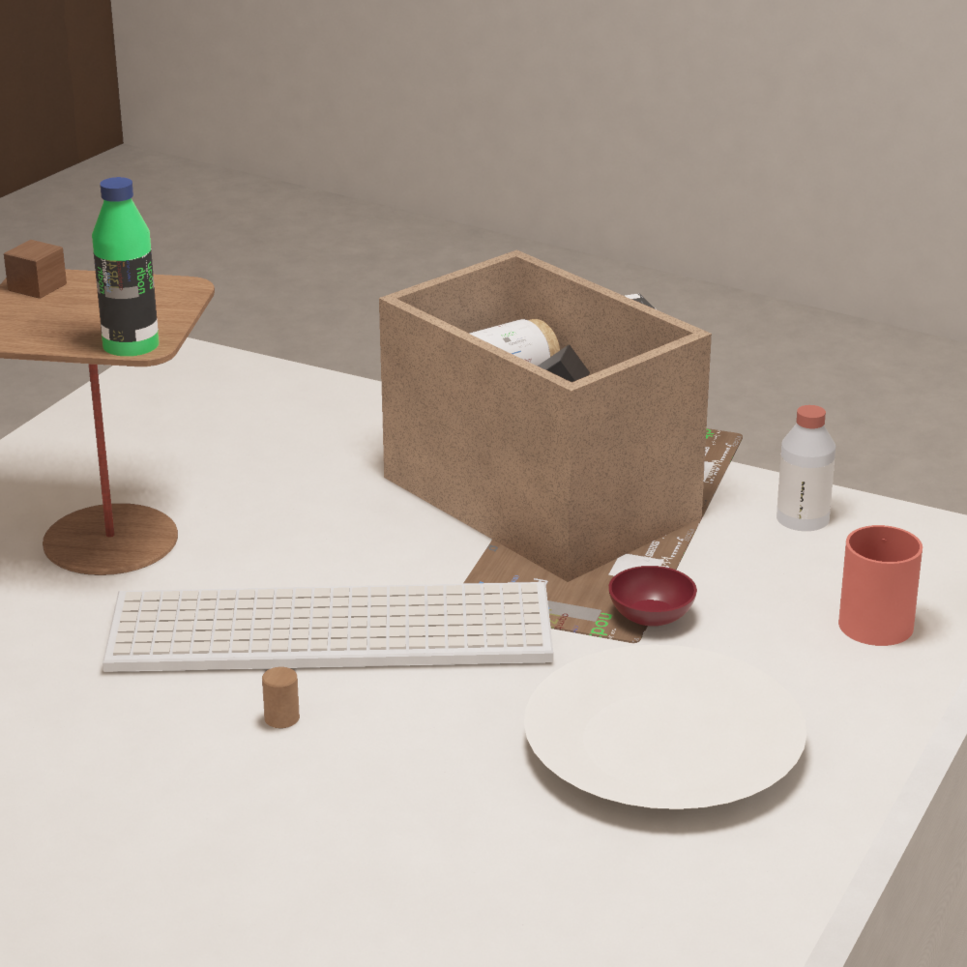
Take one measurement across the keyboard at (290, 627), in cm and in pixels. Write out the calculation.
Real size ≈ 43.3 cm
Edge pixels: (109, 631), (549, 622)
Size in the image = √((549 − 109)² + (631 − 622)²) = 440 px
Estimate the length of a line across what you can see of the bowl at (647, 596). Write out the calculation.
Real size ≈ 8.5 cm
Edge pixels: (610, 596), (695, 596)
Size in the image = 695 − 610 = 85 px
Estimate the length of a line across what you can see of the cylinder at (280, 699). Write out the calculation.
Real size ≈ 5.6 cm
Edge pixels: (279, 667), (282, 727)
Size in the image = √((282 − 279)² + (727 − 667)²) = 60 px
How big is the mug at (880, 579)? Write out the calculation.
Real size ≈ 12.1 cm
Edge pixels: (874, 645), (886, 525)
Size in the image = √((886 − 874)² + (645 − 525)²) = 121 px
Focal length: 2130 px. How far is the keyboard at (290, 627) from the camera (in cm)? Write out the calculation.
Depth = focal length × real size ÷ size in the image = 2130 × 43.3 ÷ 440 = 209.6 cm
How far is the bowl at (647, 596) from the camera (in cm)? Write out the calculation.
Depth = focal length × real size ÷ size in the image = 2130 × 8.5 ÷ 85 = 213.0 cm
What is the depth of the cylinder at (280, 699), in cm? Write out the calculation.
Depth = focal length × real size ÷ size in the image = 2130 × 5.6 ÷ 60 = 198.8 cm
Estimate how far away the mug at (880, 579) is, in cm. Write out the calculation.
Depth = focal length × real size ÷ size in the image = 2130 × 12.1 ÷ 121 = 213.0 cm
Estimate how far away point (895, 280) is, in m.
4.657
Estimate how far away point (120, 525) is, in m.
2.285
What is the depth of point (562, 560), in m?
2.186
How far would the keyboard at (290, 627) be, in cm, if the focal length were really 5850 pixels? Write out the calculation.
Depth = focal length × real size ÷ size in the image = 5850 × 43.3 ÷ 440 = 575.7 cm
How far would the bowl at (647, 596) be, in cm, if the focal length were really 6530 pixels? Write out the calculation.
Depth = focal length × real size ÷ size in the image = 6530 × 8.5 ÷ 85 = 653.0 cm
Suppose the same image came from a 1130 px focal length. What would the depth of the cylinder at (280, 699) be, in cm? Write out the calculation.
Depth = focal length × real size ÷ size in the image = 1130 × 5.6 ÷ 60 = 105.5 cm
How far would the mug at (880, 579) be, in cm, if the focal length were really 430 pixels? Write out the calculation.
Depth = focal length × real size ÷ size in the image = 430 × 12.1 ÷ 121 = 43.0 cm
